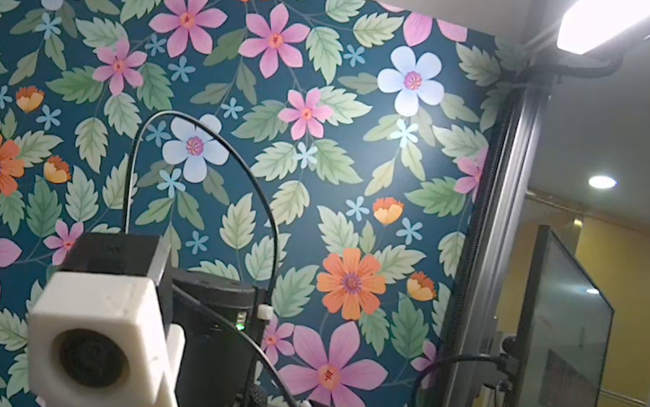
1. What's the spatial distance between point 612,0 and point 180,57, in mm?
around 462 millimeters
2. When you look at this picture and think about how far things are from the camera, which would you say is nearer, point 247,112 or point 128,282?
point 128,282
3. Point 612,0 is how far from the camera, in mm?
around 715 millimeters
